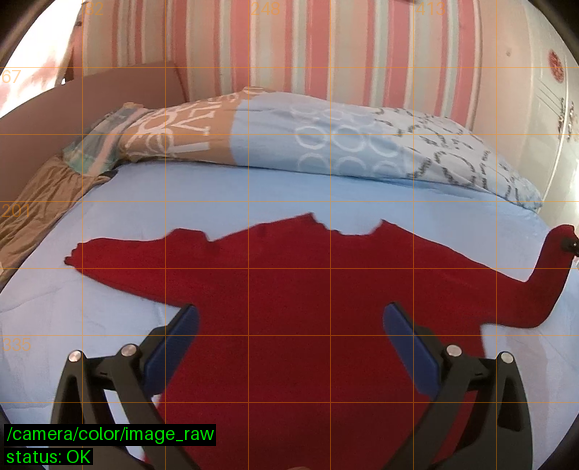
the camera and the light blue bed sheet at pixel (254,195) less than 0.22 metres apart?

Nope.

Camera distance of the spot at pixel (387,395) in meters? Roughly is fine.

0.17 metres.

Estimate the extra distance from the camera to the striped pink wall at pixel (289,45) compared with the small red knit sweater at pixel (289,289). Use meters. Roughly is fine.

0.78 metres.

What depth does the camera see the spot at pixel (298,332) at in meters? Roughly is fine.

0.24 metres.

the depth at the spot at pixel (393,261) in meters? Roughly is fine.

0.33 metres.

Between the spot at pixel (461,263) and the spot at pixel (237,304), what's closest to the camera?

The spot at pixel (237,304).

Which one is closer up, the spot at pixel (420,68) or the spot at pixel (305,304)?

The spot at pixel (305,304).

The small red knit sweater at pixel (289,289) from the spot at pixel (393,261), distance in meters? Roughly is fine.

0.17 metres.

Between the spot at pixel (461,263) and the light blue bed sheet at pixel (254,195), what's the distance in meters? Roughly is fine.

0.46 metres.

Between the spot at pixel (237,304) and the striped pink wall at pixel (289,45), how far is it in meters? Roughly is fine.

1.54 metres.

